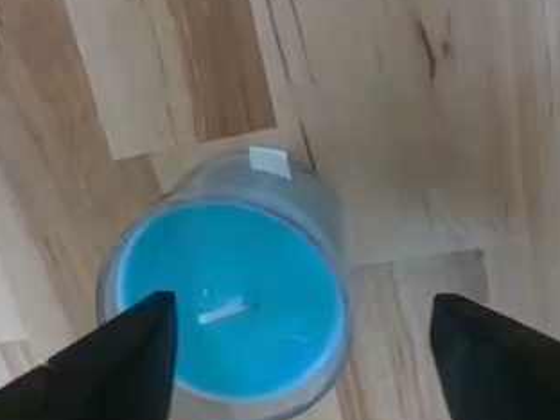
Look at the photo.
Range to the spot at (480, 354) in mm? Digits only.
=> 88
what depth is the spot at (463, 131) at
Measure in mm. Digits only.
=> 146
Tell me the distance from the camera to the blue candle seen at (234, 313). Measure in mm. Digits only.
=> 118
